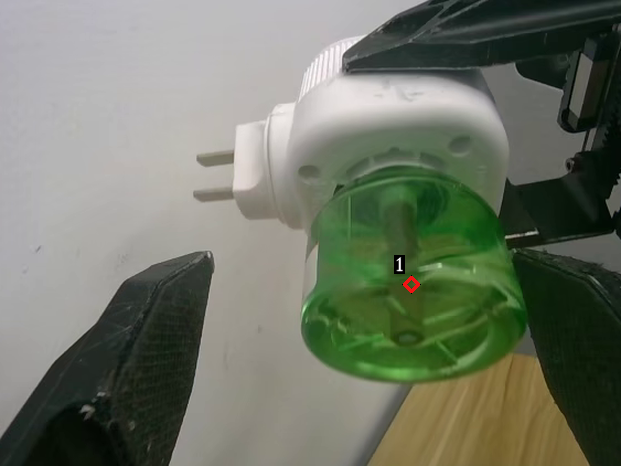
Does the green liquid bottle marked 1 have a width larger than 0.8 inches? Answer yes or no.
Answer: yes
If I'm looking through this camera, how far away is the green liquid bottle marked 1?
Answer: I'd say 3.2 inches.
